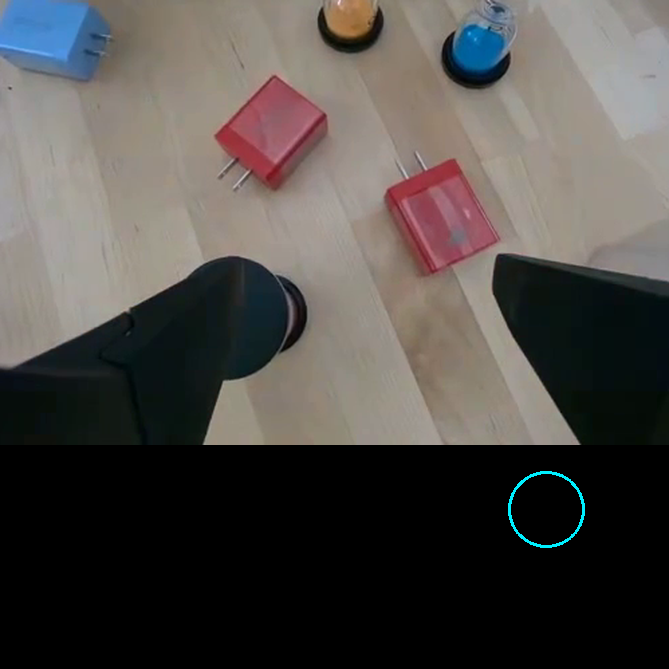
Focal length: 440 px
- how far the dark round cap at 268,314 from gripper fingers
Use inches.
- Approximately 2.8 inches.
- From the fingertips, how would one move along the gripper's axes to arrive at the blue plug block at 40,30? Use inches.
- That's 8.0 inches left, 2.5 inches up and 8.3 inches forward.
